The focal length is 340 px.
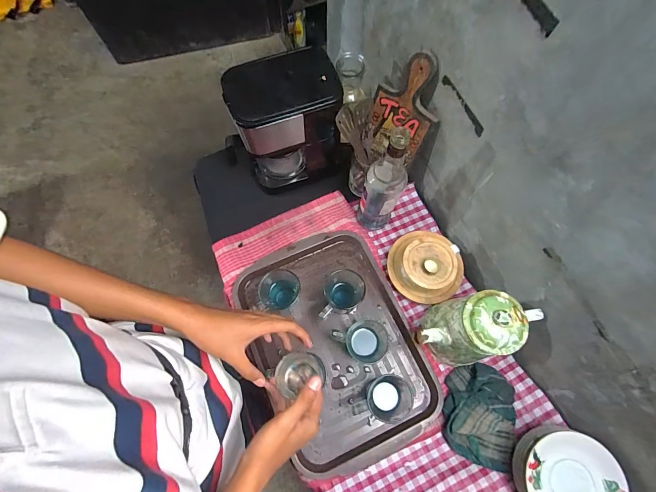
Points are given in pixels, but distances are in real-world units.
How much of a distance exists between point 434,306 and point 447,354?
0.099m

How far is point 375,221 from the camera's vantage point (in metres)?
0.749

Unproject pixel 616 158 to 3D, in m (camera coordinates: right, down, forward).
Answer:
(0.316, -0.096, 0.371)

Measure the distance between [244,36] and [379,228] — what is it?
173.2 cm

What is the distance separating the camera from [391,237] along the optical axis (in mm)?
771

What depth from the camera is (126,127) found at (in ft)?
5.563

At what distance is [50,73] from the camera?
5.814 ft

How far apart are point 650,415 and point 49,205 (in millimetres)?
2088

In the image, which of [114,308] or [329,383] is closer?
[114,308]

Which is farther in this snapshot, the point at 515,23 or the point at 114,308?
the point at 515,23

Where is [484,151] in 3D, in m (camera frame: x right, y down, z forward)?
(0.262, -0.158, 0.567)

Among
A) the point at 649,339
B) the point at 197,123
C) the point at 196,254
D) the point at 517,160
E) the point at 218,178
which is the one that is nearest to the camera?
the point at 649,339

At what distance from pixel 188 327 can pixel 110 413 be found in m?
0.169

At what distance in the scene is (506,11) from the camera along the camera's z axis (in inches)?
17.14

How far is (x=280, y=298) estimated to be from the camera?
2.266ft

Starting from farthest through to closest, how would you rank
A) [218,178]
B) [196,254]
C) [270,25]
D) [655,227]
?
[270,25] → [196,254] → [218,178] → [655,227]

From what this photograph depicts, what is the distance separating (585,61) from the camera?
36.1 centimetres

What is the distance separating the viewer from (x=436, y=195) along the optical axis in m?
0.764

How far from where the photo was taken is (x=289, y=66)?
0.602 meters

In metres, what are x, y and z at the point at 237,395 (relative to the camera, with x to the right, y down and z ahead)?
(-0.133, 0.221, 0.499)

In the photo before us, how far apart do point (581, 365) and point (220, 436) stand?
557mm

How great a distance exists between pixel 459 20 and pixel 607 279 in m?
0.424

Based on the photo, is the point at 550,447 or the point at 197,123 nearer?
the point at 550,447
